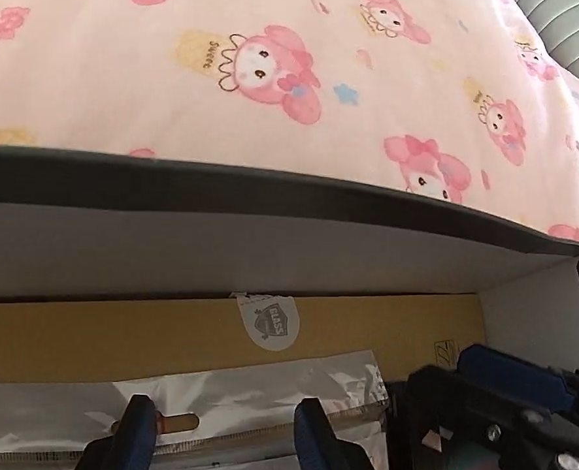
How far does the point at [453, 185] sit from the point at [4, 443]? I need it in cm. Just the number.
30.4

Is the point at [453, 185] out past 10 cm from the camera? Yes or no?
yes

How far back from the lens is the point at [112, 270]? I need it in cm. Just the number.
10.4

Estimate the distance that separates the point at [520, 154] and the point at [198, 277]. I need it in cm. Just the number.
36.7

